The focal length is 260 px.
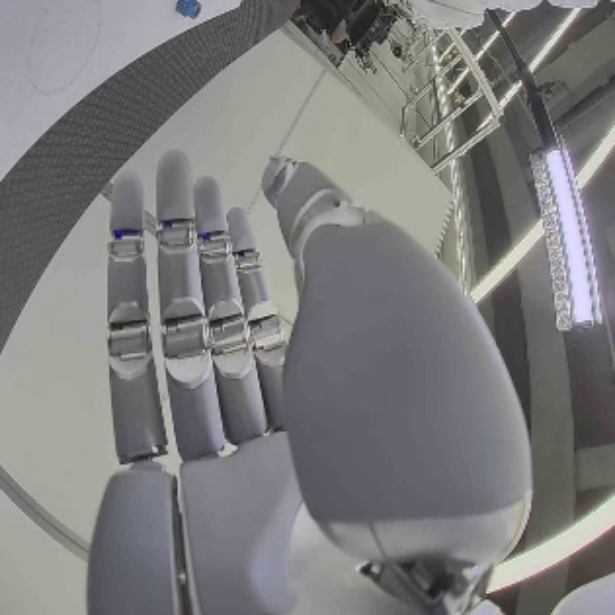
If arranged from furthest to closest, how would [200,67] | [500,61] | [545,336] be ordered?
[500,61]
[545,336]
[200,67]

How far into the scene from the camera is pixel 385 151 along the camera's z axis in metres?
1.305

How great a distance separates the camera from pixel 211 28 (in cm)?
28.8

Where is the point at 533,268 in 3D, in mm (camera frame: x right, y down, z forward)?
(2194, -249, 2001)

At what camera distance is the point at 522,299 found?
2.091m

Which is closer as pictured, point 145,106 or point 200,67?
point 145,106

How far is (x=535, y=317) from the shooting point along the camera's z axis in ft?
6.315

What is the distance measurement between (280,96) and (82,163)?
3.886 feet

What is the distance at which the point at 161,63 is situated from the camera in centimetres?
24.1

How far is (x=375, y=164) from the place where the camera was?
1.318 m

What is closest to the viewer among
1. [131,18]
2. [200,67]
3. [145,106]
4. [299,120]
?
[131,18]

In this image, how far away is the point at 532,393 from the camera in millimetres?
1838

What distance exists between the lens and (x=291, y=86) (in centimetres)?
115.3

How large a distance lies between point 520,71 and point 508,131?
111.71 inches

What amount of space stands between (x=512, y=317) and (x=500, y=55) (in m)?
2.802

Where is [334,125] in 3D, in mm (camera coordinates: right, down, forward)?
(141, -756, 1247)

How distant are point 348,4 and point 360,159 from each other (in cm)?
105.8

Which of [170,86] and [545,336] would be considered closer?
[170,86]

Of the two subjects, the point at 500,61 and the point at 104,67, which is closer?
the point at 104,67

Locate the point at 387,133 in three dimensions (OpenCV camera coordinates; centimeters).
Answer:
(43.7, -75.2, 127.7)

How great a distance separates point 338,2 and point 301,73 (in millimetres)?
843

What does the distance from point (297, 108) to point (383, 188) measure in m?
0.578

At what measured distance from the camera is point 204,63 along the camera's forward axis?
1.158ft
